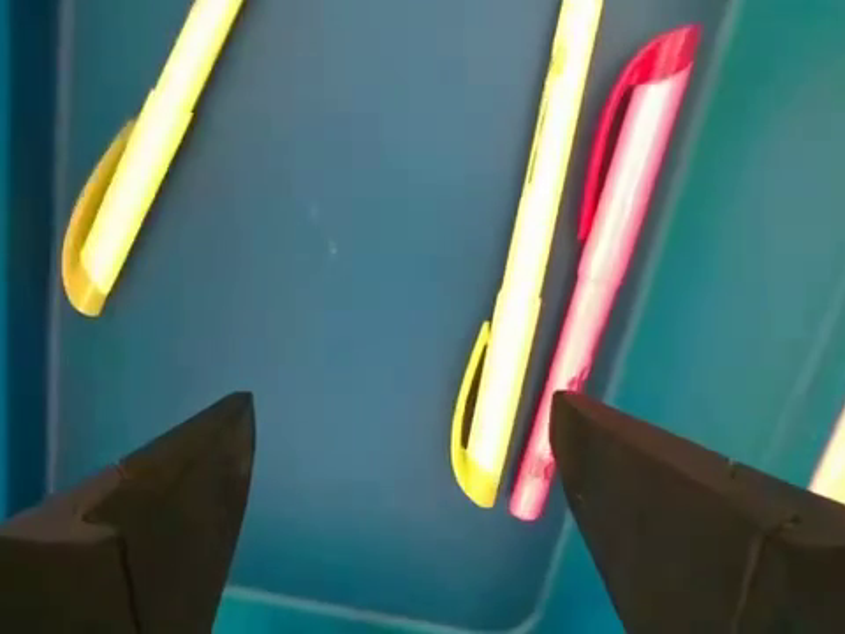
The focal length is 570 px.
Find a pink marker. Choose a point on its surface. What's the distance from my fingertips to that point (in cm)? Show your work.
Where the fingertips would meet: pixel (409, 422), depth ≈ 11.0 cm
Pink marker: pixel (659, 69), depth ≈ 13.6 cm
Ahead = object depth − fingertip depth = 13.6 − 11.0 = 2.6 cm
Right of the fingertips ≈ 6.3 cm
Down from the fingertips ≈ -8.0 cm
Total distance = √(ahead² + right² + down²) = √(2.6² + 6.3² + (-8.0)²) = 10.5 cm
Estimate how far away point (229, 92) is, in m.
0.148
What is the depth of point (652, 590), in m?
0.077
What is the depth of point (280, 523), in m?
0.185
